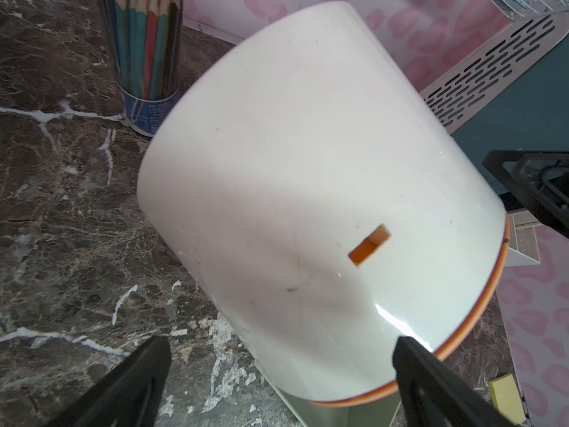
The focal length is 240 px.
Q1. How far from the camera would you say the surface at 384,156 is? Measure in mm. Number only.
A1. 116

Q2. Let me know the depth of the surface at 451,29. Measure in mm. Number only.
A2. 441

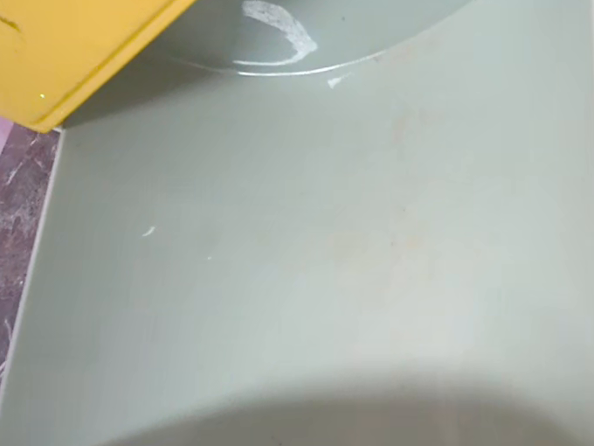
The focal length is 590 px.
Q3. How far from the camera would you say the surface at 170,382 is? Measure in mm. Number only.
A3. 211

Q4. Let me know the depth of the surface at 442,337. Measure in mm. Number only.
A4. 165

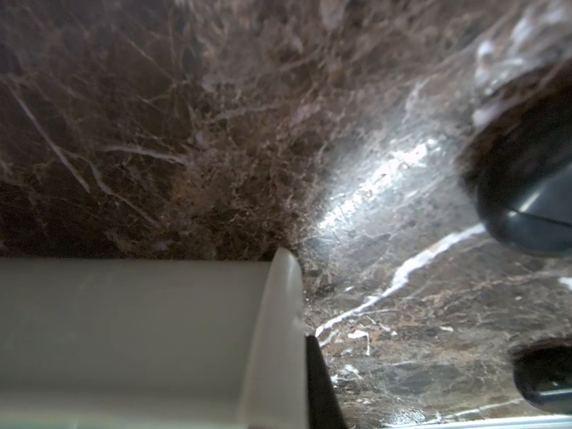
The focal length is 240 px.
Q5. How far from the camera would you say the surface at 217,65 is? Measure in mm. Number only.
A5. 76

Q6. Let me know the depth of the surface at 501,39. Measure in mm. Number only.
A6. 60

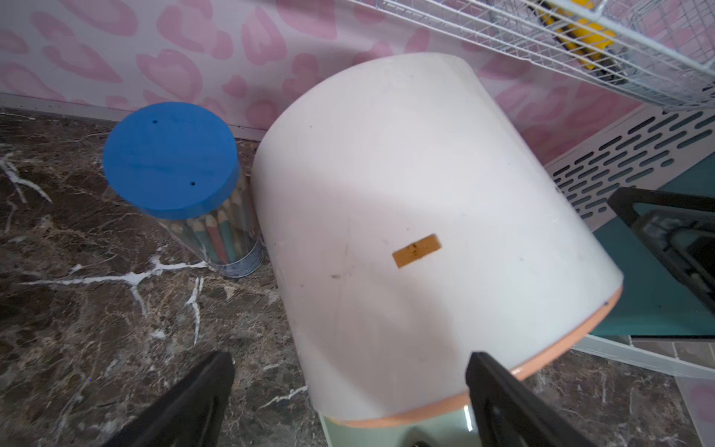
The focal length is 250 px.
Q7. How far from the camera would you say the surface at 146,35 is? Measure in mm. Number only.
A7. 269

Q8. Let me know the depth of the surface at 591,263. Measure in mm. Number only.
A8. 125

